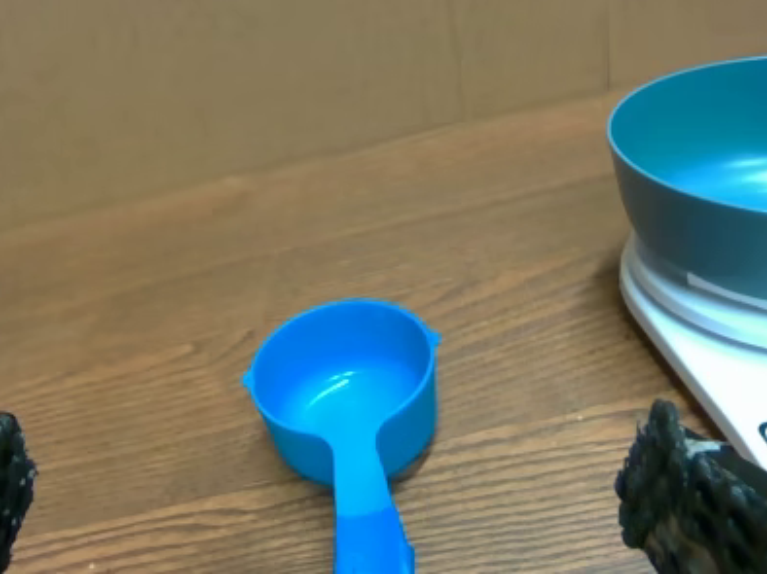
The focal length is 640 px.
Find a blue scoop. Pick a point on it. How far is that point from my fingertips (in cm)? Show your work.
Where the fingertips would meet: pixel (332, 449), depth ≈ 9.5 cm
Blue scoop: pixel (343, 368), depth ≈ 33.6 cm
Forward = object depth − fingertip depth = 33.6 − 9.5 = 24.1 cm
Right of the fingertips ≈ 0.4 cm
Down from the fingertips ≈ 4.2 cm
Straight-line distance = √(forward² + right² + down²) = √(24.1² + 0.4² + 4.2²) = 24.5 cm
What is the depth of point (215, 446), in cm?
32.6
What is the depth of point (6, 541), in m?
0.091
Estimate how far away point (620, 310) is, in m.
0.352
